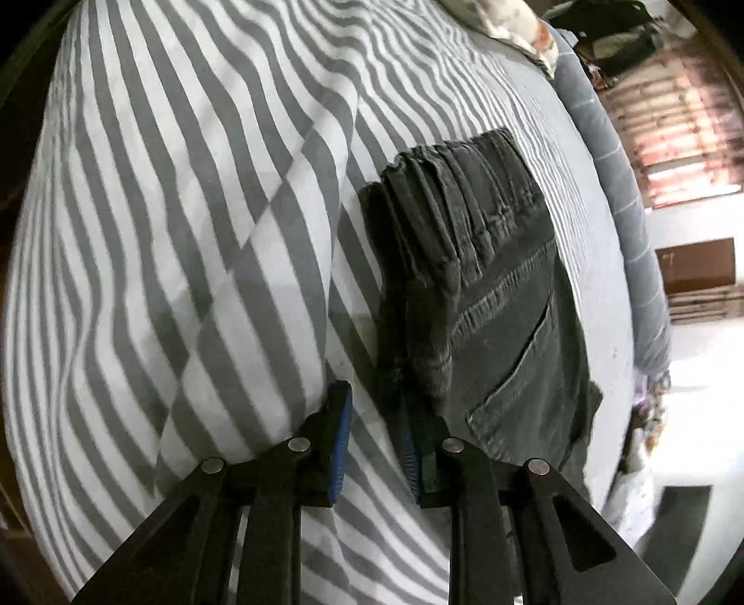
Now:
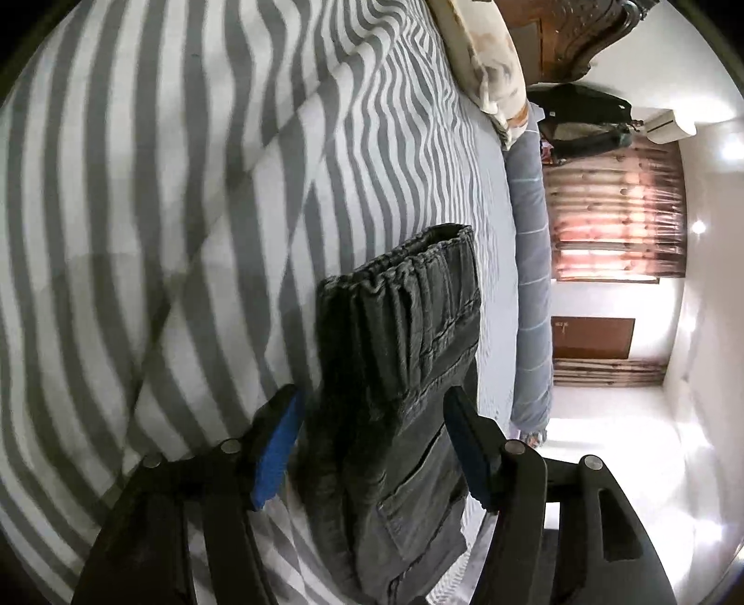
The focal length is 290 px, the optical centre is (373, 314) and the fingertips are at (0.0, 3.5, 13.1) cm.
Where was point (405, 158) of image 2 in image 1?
[423, 89]
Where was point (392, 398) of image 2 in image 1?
[437, 262]
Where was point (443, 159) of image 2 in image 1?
[467, 85]
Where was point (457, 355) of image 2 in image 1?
[530, 250]
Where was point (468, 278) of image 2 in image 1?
[515, 167]
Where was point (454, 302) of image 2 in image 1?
[504, 190]
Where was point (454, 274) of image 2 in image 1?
[494, 163]
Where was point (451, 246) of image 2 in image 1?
[482, 139]
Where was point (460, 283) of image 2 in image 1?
[505, 172]
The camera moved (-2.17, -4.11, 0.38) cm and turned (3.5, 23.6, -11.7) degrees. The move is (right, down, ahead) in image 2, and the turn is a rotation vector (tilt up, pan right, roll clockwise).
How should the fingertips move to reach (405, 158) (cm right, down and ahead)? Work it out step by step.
Match in image 1: (423, 89)
Lens distortion: too large to triangulate
Depth by eye ≈ 15.6 cm
Right of the camera ≈ 1.9 cm
Down from the camera ≈ -9.5 cm
From the fingertips = (right, down, depth) − fingertips = (1.9, -9.5, 15.6) − (0.0, 3.5, 13.1) = (1.9, -13.0, 2.5) cm
Is that point where the fingertips would close? no
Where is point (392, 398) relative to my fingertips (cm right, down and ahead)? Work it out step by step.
Match in image 1: (437, 262)
Lens distortion: small
Corrected for the turn = (437, 262) rotated by (-3.5, -23.6, 11.7) degrees = (324, 282)
Parallax in y = 282 − 398 = -116 px
Pixels from centre = 282 − 314 = -32 px
Depth = (focal length × move down − pixels from centre × move ahead) ÷ parallax = (290 × (-4.11) − (-32) × 0.38) ÷ (-116) = (-1191.9 − (-12.16)) ÷ (-116) = -1179.74 ÷ (-116) = 10.2 cm
Right of the camera = (x − centre x) × depth ÷ focal length = (392 − 373) × 10.2 ÷ 290 = 0.7 cm
Down from the camera = (y − centre y) × depth ÷ focal length = (398 − 314) × 10.2 ÷ 290 = 3.0 cm
From the fingertips = (right, down, depth) − fingertips = (0.7, 3.0, 10.2) − (0.0, 3.5, 13.1) = (0.7, -0.5, -2.9) cm
Is that point where the fingertips would close? maybe
